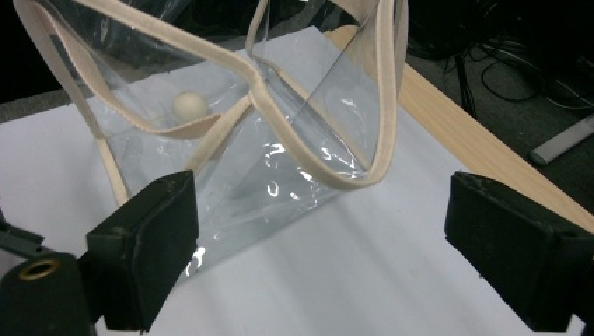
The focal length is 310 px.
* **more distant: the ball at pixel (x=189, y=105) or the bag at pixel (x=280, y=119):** the ball
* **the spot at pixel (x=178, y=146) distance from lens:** 34.9 centimetres
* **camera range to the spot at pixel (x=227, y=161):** 34.4 centimetres
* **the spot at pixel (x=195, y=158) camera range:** 17.9 centimetres
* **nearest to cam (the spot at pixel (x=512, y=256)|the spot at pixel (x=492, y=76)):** the spot at pixel (x=512, y=256)
